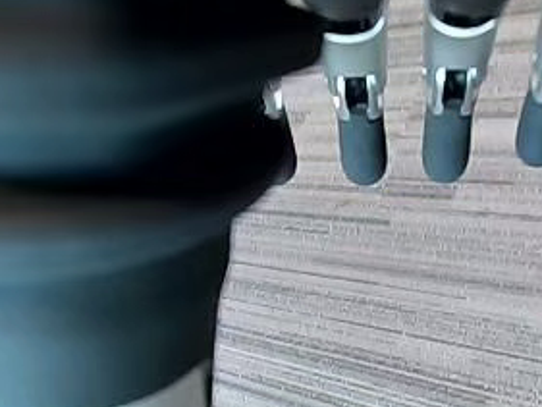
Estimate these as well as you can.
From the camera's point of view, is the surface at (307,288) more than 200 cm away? Nope
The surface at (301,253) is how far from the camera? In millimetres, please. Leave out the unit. 897
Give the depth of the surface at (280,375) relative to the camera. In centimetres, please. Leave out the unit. 81.6
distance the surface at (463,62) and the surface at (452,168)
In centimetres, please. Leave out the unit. 6.3
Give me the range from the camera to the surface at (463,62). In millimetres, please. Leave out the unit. 141
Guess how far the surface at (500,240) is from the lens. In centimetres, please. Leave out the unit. 72.2
